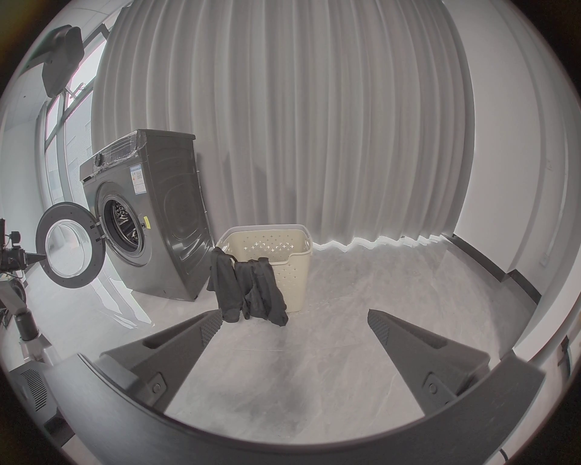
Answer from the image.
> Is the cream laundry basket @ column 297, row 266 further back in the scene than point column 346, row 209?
No
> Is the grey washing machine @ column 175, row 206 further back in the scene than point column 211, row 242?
No
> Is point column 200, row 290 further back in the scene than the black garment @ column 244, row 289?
Yes
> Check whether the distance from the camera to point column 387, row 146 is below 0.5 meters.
No
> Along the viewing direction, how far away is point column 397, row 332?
About 6.8 centimeters from the camera.
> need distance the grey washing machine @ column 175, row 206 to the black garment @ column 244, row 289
It's about 49.0 centimeters.
